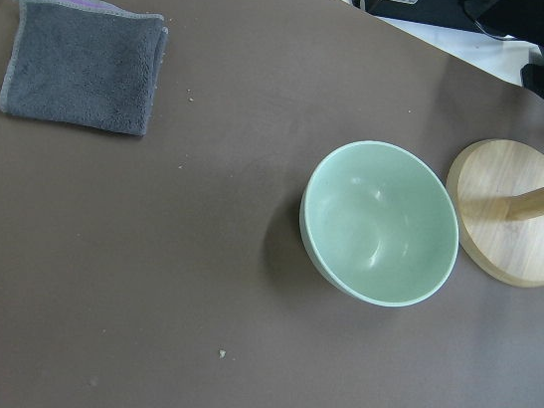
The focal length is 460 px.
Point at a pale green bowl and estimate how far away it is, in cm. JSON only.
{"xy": [379, 223], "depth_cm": 41.3}
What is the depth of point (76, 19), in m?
0.42
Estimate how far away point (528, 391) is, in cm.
40.7
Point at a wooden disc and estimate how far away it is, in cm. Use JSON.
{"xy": [504, 219], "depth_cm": 44.7}
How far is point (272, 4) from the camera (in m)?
0.48
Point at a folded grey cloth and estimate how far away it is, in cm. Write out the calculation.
Position in the image: (86, 70)
Endpoints: (13, 45), (159, 70)
Apparent size = √((159 − 13)² + (70 − 45)²) = 148 px
Real size ≈ 12.7 cm
Distance = focal length × real size / apparent size = 460 × 12.7 / 148 = 39.5 cm
